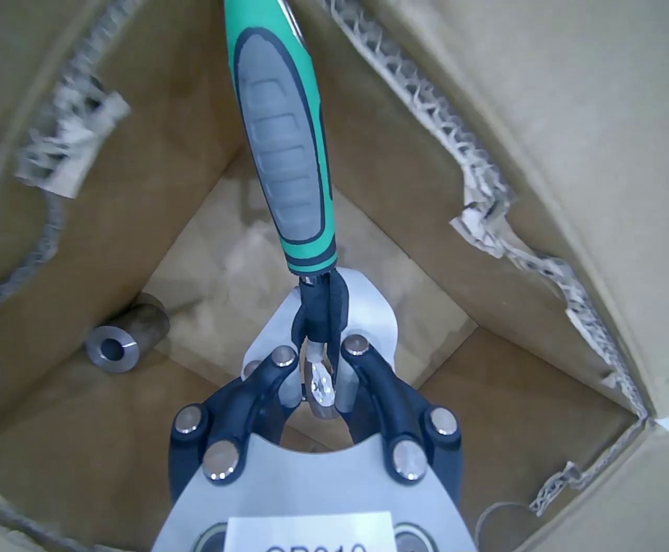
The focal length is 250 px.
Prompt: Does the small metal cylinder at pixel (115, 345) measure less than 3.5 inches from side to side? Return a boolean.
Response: True

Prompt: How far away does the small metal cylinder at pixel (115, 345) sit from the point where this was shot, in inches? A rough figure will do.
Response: It's roughly 7 inches from the lens.

